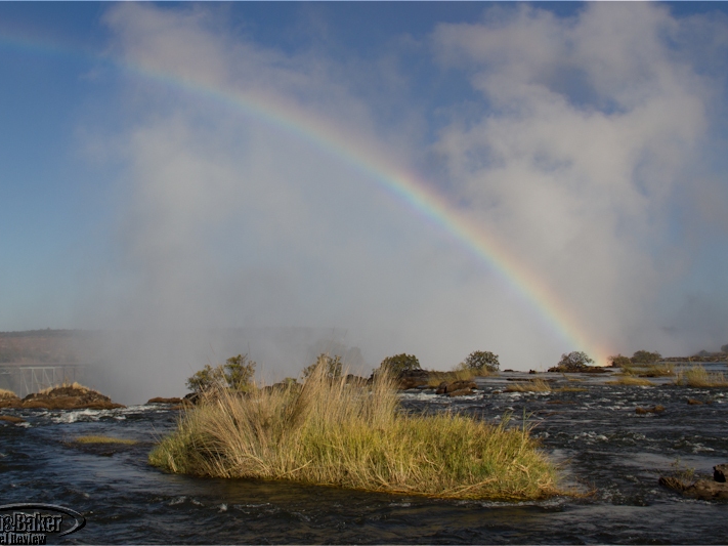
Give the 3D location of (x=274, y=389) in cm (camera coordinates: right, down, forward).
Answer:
(-171, 225, 1140)

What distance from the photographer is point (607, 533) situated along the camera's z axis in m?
6.82

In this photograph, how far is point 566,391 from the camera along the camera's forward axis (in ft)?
94.2

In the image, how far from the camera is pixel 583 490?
893 centimetres

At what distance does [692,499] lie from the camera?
8345 millimetres

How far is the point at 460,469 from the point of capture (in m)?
8.81

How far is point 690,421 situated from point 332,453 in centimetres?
1199

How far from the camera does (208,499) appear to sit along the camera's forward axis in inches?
343

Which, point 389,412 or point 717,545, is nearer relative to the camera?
point 717,545

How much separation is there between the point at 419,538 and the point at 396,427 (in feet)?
10.5

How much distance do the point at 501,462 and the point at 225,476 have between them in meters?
4.79

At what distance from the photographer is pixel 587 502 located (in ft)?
27.1

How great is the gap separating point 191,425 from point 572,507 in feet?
24.4

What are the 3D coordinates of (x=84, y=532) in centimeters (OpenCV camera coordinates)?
(-342, 318, 725)

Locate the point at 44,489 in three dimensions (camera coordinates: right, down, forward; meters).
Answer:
(-5.21, 3.53, 9.65)

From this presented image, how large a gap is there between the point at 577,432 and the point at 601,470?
4.74m

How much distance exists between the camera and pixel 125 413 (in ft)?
76.5

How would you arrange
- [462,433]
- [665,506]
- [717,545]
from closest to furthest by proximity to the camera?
[717,545] < [665,506] < [462,433]

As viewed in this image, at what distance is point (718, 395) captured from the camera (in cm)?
2376

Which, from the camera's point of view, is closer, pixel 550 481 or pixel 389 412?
pixel 550 481

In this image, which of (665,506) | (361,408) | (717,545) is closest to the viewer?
(717,545)

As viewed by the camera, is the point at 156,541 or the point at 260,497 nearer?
the point at 156,541

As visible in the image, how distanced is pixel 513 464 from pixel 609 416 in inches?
450
